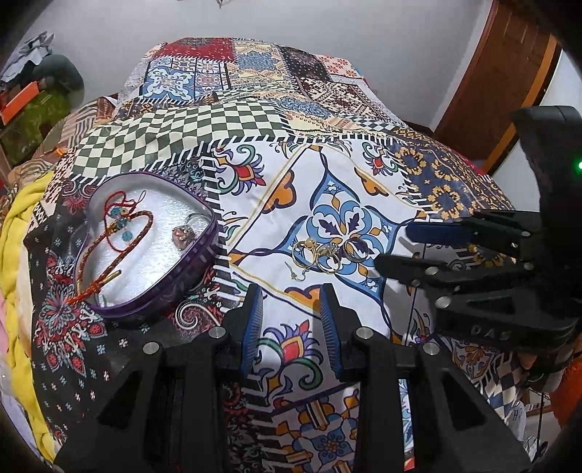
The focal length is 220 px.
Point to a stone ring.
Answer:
(181,234)

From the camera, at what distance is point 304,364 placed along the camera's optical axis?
11.4 centimetres

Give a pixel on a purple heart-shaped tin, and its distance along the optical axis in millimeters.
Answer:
(153,276), 104 millimeters

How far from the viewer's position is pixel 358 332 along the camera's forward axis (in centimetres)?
7.6

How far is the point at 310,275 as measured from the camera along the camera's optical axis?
0.495ft

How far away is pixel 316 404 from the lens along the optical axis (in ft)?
0.330

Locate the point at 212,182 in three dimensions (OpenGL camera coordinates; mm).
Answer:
(-65, 43, -174)

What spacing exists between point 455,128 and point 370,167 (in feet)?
6.906

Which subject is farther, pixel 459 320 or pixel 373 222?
pixel 373 222

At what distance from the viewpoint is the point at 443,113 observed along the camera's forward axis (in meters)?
1.577

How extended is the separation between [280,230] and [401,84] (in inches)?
77.12

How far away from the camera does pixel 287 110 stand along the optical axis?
0.242m

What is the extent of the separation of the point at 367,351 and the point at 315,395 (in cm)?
6.5

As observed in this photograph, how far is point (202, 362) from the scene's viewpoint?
0.062 metres

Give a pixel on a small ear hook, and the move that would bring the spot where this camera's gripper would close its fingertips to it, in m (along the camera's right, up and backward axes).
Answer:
[297, 273], offset (0.004, 0.009, -0.020)

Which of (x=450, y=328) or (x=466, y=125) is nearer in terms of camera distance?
(x=450, y=328)

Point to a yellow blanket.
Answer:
[17, 254]

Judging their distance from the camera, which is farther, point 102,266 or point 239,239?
point 239,239

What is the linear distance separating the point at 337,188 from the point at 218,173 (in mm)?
102

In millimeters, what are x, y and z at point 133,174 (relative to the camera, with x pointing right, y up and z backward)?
(-116, 44, -129)

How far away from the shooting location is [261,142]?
0.183m

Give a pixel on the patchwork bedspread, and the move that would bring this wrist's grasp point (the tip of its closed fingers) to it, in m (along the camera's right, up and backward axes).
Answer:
[338, 182], offset (0.041, 0.080, -0.059)

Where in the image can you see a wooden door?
(509, 54)
